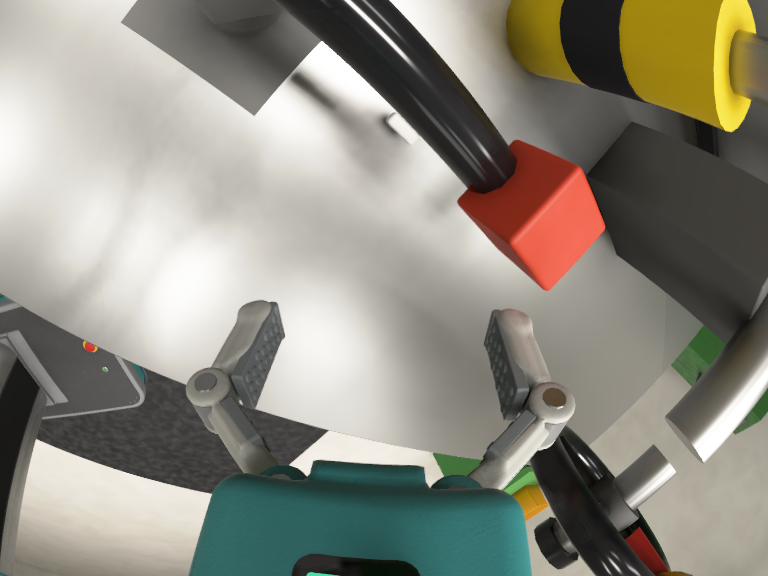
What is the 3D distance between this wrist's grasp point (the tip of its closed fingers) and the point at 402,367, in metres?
0.218

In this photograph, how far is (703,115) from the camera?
0.101m

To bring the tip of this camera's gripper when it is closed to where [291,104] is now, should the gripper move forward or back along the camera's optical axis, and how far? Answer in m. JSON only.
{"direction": "forward", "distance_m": 0.053}

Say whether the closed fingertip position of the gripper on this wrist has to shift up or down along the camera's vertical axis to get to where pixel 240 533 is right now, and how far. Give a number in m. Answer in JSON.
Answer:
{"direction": "down", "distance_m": 0.028}

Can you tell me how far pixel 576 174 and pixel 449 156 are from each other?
41mm

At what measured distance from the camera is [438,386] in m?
0.367

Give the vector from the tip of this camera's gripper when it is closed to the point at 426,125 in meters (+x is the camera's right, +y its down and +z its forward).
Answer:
(0.012, -0.059, -0.022)

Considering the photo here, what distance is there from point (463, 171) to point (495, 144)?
14 millimetres

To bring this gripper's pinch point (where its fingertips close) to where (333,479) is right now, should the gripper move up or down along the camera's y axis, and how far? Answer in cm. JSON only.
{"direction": "down", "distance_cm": 2.3}

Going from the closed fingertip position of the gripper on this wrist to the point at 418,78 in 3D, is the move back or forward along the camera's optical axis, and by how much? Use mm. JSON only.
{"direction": "back", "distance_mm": 35}

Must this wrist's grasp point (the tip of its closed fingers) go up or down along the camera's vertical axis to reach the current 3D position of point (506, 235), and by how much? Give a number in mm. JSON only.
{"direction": "up", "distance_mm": 27}

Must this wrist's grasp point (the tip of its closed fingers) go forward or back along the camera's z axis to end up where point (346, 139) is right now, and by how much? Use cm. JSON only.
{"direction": "forward", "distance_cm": 7.5}

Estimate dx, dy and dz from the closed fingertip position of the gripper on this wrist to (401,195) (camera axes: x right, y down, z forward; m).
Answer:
(0.011, -0.071, 0.108)

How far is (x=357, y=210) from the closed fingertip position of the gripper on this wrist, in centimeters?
12.1

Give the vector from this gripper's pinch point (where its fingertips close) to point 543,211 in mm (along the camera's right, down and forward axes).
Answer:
(48, -34, -20)

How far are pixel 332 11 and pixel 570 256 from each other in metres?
0.107

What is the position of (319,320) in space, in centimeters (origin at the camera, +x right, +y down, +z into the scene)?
(-4.8, 2.4, 26.3)

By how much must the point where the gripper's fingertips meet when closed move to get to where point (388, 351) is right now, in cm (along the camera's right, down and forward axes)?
(0.4, 4.4, 18.9)

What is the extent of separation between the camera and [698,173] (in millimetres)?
192

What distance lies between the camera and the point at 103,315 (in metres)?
0.196
